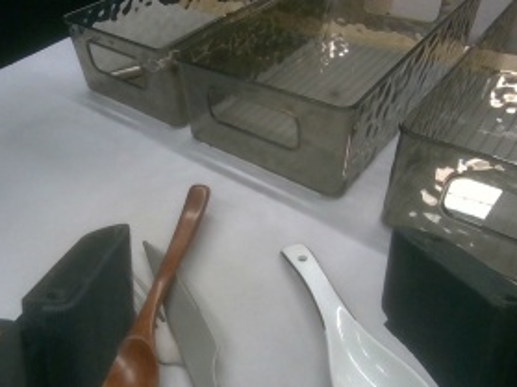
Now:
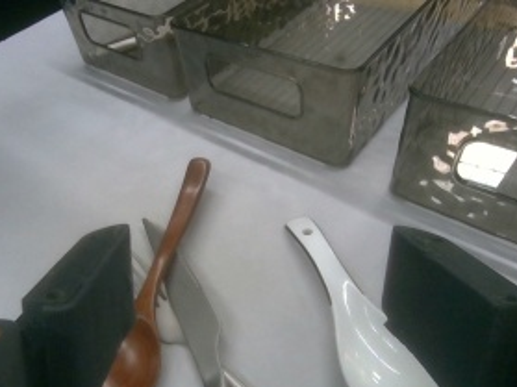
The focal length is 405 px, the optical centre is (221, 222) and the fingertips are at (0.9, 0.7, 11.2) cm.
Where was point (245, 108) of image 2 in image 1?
[244, 138]
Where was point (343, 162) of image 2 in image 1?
[337, 192]
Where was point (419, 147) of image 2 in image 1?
[409, 180]
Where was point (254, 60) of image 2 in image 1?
[254, 94]
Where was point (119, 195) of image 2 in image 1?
[119, 218]
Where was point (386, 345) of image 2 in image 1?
[377, 369]
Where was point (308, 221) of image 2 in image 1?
[303, 248]
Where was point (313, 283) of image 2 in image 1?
[308, 308]
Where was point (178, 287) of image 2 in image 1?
[177, 309]
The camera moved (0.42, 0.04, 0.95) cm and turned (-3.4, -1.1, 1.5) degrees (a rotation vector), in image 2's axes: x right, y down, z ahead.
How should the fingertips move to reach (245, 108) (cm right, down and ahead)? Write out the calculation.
Match in image 1: (244, 138)
Lens distortion: small
With the camera's turn undone = (244, 138) rotated by (3.4, 1.1, -1.5) degrees = (250, 112)
Shift in x = 250 - 245 = 5 px, too small to triangulate
Depth ≈ 30.4 cm
Right of the camera = (x - centre x) · depth / focal length = (245 - 221) · 30.4 / 405 = 1.8 cm
Down from the camera = (y - centre y) · depth / focal length = (108 - 222) · 30.4 / 405 = -8.6 cm
Offset = (right, down, depth) - fingertips = (1.8, -8.6, 30.4) - (0.9, 0.7, 11.2) = (0.9, -9.3, 19.2) cm
Between the fingers? no
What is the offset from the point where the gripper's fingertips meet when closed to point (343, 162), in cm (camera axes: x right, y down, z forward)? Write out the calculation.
Match in image 1: (337, 192)
Lens distortion: small
With the camera's turn undone = (337, 192) rotated by (3.4, 1.1, -1.5) degrees = (345, 164)
Shift in x = 345 - 343 = 2 px, too small to triangulate
Depth ≈ 28.0 cm
Right of the camera = (x - centre x) · depth / focal length = (343 - 221) · 28.0 / 405 = 8.4 cm
Down from the camera = (y - centre y) · depth / focal length = (162 - 222) · 28.0 / 405 = -4.1 cm
Offset = (right, down, depth) - fingertips = (8.4, -4.1, 28.0) - (0.9, 0.7, 11.2) = (7.5, -4.8, 16.8) cm
Between the fingers? no
